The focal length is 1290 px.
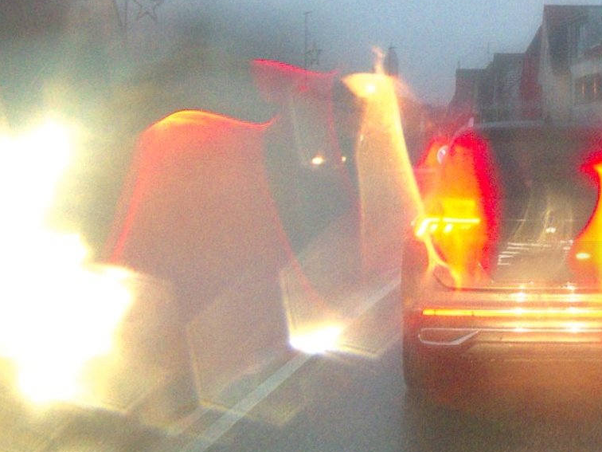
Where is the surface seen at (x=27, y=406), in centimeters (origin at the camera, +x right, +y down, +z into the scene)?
(-162, 102, 814)

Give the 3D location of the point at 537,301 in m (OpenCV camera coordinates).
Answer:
(1.31, 0.41, 7.11)

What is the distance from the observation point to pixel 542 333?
7.03 m

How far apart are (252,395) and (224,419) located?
59cm

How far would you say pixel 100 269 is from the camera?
28.2ft

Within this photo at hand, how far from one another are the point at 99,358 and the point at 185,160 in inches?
98.3

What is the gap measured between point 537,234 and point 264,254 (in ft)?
33.7

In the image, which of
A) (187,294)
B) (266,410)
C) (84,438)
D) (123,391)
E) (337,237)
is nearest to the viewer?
(84,438)

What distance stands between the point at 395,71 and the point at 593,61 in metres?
22.4

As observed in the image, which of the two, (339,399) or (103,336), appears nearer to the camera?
(339,399)

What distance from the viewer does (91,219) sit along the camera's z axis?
8646 mm

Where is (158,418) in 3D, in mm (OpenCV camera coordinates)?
(-773, 1015, 7419)

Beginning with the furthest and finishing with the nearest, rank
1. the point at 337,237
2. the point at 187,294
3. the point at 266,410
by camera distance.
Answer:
1. the point at 337,237
2. the point at 187,294
3. the point at 266,410

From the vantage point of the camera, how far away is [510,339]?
7076 mm

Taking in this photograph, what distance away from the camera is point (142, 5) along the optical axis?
45966 mm

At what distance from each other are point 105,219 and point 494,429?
3007 mm

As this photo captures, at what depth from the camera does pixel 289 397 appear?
7869 millimetres

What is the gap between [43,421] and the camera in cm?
761

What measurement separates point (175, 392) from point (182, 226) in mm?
2320

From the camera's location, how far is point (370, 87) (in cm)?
2936

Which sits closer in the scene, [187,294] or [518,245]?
[518,245]

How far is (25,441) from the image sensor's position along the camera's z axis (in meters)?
7.02

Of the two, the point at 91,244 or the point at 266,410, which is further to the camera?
the point at 91,244
